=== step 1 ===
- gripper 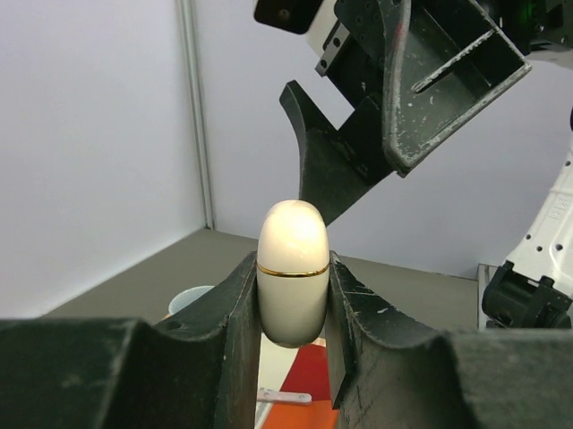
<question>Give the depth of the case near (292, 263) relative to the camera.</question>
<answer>104 mm</answer>
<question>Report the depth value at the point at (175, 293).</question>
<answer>686 mm</answer>
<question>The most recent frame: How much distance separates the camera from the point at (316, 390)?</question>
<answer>454 mm</answer>
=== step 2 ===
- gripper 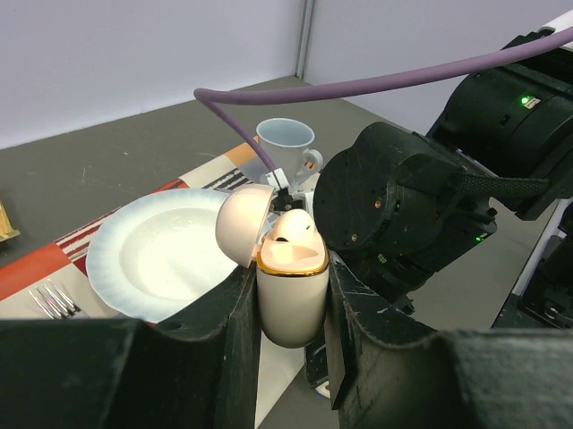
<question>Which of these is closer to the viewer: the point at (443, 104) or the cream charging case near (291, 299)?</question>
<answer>the cream charging case near (291, 299)</answer>
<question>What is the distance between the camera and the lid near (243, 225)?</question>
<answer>103 mm</answer>
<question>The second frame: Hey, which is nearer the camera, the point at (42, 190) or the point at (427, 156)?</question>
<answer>the point at (427, 156)</answer>
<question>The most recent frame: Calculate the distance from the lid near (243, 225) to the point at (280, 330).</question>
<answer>35 mm</answer>
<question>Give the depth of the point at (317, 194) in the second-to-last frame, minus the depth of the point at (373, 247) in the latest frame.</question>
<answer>44 mm</answer>
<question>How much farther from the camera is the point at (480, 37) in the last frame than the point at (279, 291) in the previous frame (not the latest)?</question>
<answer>581 mm</answer>
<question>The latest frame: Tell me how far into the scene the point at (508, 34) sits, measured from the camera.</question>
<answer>654 mm</answer>
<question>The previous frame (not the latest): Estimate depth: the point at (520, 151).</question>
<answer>654 mm</answer>
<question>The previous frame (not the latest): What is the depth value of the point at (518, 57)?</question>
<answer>151 mm</answer>
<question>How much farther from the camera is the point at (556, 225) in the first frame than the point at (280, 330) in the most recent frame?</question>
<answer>301 mm</answer>
